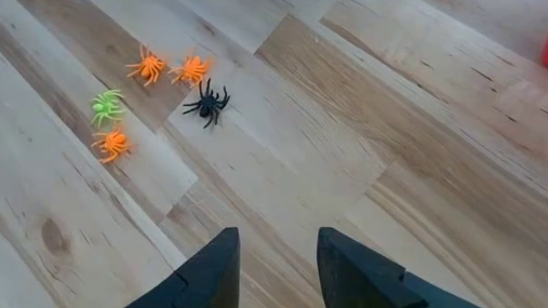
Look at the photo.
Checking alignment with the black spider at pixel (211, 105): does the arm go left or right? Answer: Hmm, left.
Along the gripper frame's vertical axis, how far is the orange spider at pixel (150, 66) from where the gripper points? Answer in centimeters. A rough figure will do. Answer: The gripper should go 5 cm up.
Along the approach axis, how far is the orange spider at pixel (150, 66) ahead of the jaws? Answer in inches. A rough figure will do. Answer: Around 7 in forward.
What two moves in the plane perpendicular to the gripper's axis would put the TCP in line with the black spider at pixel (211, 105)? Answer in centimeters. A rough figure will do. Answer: Move the gripper 4 cm left and 2 cm up.
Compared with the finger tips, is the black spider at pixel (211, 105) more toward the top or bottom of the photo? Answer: The black spider at pixel (211, 105) is nearer the top of the photo than the finger tips.
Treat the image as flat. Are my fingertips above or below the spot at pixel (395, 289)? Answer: The fingertips appear above the spot at pixel (395, 289) in the image.
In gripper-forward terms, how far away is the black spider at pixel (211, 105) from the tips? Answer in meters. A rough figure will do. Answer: I'd say 0.15 m.
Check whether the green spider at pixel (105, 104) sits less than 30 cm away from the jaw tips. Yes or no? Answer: Yes.
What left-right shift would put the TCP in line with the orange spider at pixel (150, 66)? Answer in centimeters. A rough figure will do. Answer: My estimate is 9 cm left.
